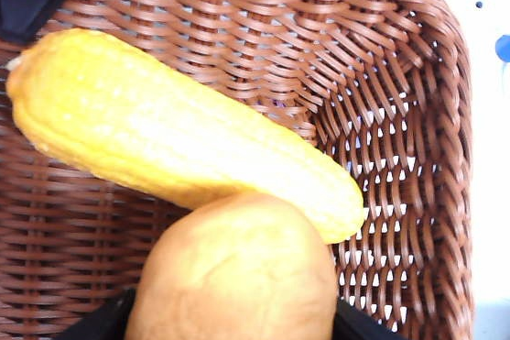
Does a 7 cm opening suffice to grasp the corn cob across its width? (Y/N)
Y
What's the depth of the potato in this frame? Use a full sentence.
The estimated depth of the potato from the camera is 9.0 cm.
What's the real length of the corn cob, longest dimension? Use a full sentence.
The span of the corn cob along its longest direction is 13.7 cm.
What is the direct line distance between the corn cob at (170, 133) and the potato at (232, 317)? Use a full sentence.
The distance separating the corn cob and the potato is roughly 6.5 cm.
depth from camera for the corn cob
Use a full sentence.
Seen from the camera, the corn cob lies at a depth of 13.0 cm.
